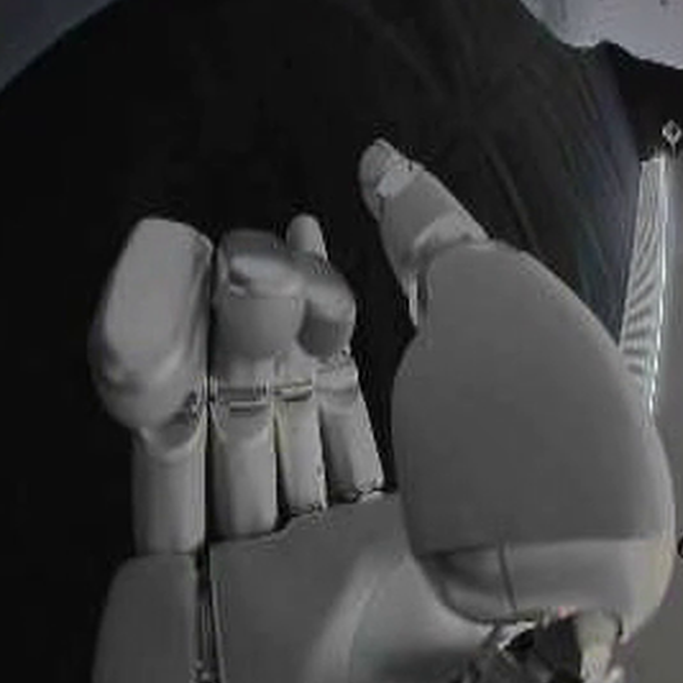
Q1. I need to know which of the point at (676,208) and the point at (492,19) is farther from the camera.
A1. The point at (676,208).

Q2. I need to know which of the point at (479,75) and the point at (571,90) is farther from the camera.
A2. The point at (571,90).

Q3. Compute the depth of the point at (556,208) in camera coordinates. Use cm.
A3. 111.1 cm.

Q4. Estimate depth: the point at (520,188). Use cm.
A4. 99.2 cm.

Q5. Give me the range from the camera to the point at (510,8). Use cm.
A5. 99.9 cm.

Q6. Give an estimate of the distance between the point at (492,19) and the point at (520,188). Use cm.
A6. 52.8 cm.

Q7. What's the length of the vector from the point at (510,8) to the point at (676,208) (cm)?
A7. 171.8 cm.

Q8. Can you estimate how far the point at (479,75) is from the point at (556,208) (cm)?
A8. 52.7 cm.

